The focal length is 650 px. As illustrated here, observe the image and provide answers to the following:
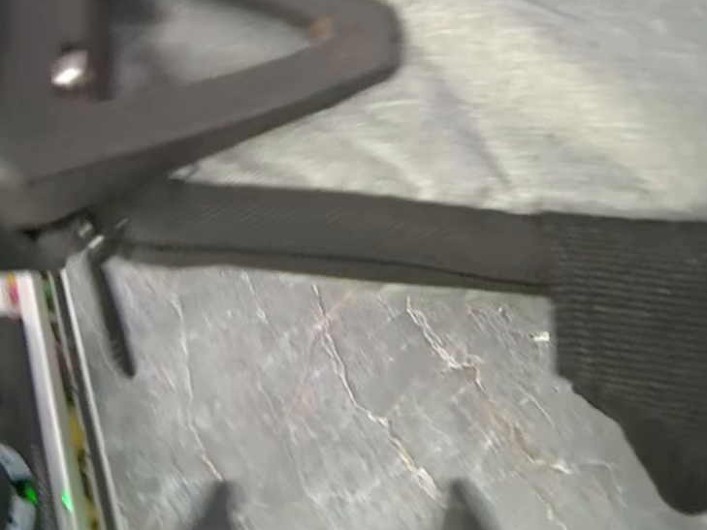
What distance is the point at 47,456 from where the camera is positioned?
1.055 feet

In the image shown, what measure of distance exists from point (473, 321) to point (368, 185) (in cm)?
16.6

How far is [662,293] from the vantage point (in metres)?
0.114

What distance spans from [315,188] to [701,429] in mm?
75

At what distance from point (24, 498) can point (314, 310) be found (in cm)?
15.7

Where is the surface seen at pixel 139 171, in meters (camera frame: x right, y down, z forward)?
(-0.037, -0.015, 0.109)

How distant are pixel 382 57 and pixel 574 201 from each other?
0.044m

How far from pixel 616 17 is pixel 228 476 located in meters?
0.230

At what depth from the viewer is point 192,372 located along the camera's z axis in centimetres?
31.5

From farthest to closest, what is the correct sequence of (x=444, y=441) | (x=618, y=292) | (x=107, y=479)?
(x=107, y=479), (x=444, y=441), (x=618, y=292)

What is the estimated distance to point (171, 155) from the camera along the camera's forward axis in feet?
0.363

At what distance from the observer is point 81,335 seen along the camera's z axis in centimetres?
34.7

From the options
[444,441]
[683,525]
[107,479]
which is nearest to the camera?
[683,525]

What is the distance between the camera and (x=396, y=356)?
0.930 ft

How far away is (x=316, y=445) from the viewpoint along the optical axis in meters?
0.282

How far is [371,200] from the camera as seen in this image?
0.121m

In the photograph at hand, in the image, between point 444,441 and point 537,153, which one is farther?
point 444,441

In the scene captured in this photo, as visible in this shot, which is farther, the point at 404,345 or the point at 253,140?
the point at 404,345

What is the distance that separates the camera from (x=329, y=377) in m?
0.291

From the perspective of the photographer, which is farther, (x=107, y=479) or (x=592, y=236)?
(x=107, y=479)

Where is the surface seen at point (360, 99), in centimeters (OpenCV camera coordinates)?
(0.1, -3.1, 12.7)

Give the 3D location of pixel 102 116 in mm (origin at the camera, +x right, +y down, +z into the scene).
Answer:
(-42, -23, 104)
